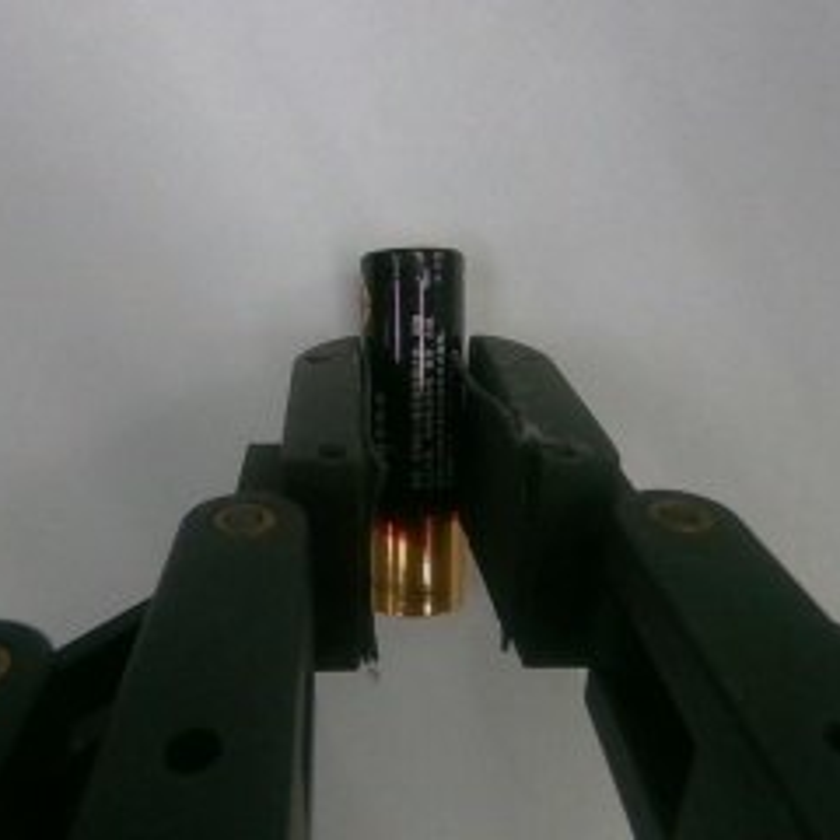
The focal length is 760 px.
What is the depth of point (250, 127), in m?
0.110
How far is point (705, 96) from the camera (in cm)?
10.8
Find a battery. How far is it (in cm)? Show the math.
Position in the image: (407, 274)
Edge pixels: (413, 250), (413, 614)
Apparent size = 614 - 250 = 364 px
Physical size ≈ 4.5 cm
Distance = focal length × physical size / apparent size = 760 × 4.5 / 364 = 9.4 cm
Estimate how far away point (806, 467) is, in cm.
11.2
